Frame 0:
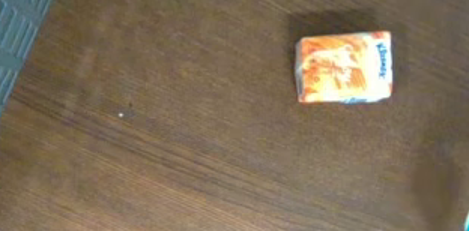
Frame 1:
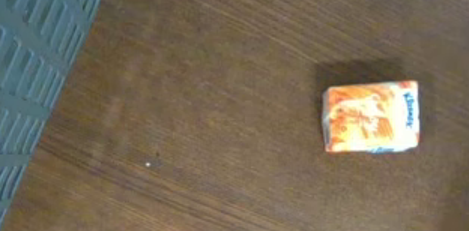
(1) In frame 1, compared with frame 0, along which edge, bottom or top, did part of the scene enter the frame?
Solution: top
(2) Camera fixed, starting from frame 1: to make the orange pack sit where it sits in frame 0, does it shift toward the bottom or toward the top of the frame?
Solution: toward the top
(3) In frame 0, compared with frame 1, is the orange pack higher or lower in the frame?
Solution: higher
